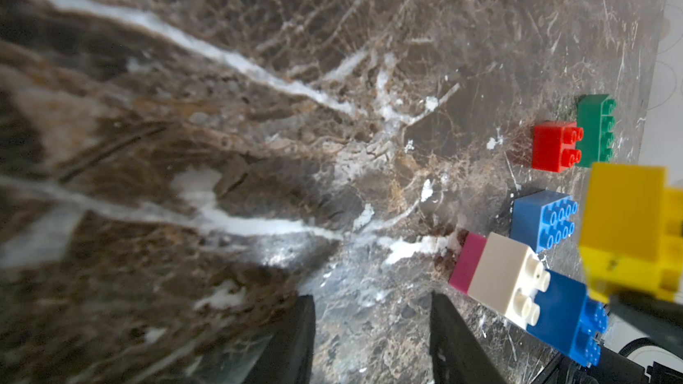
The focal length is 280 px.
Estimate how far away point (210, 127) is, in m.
0.074
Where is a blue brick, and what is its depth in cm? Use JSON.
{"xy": [573, 317], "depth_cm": 13.1}
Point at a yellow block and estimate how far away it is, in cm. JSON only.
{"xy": [634, 244], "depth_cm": 8.1}
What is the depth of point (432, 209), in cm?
14.1
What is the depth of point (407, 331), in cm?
14.0
